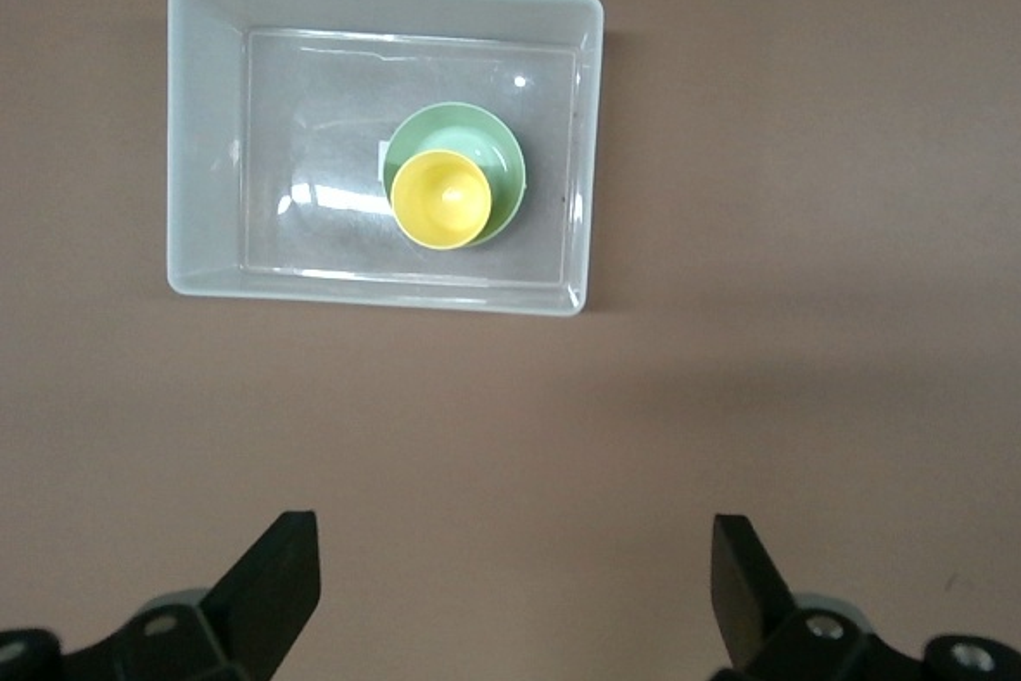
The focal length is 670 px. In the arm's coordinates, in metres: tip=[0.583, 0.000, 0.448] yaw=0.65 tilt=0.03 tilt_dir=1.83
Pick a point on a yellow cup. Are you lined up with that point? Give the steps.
Yellow cup: pixel (439, 189)
Spot straight below the gripper: (542, 341)
Offset right in the picture ≈ -0.074 m
Offset up in the picture ≈ 0.129 m
Picture right, in the arm's axes = (cos(yaw), sin(yaw)) = (cos(0.65), sin(0.65)) = (0.796, 0.605)
Picture up, in the arm's axes = (-sin(yaw), cos(yaw)) = (-0.605, 0.796)
Move = offset right * picture right + offset up * picture up = -0.074 * (0.796, 0.605) + 0.129 * (-0.605, 0.796) = (-0.137, 0.058) m
Goal = tip + move = (0.583, 0.000) + (-0.137, 0.058) = (0.446, 0.058) m
Length of the move = sqrt((-0.137)^2 + 0.058^2) = 0.149 m
Lined up (within 0.02 m)? 0.149 >= 0.02, so no
